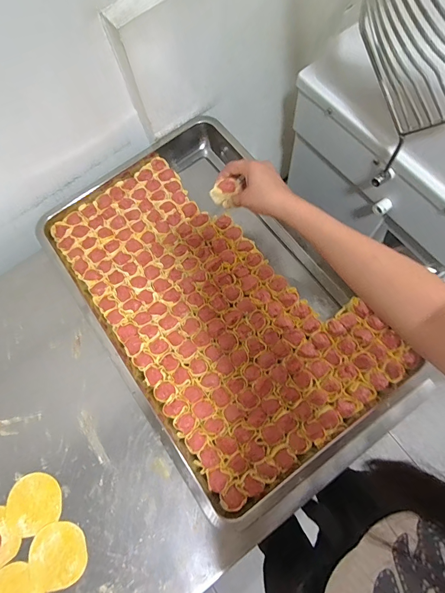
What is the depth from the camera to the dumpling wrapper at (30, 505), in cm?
50.4
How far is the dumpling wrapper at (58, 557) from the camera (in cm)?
48.0
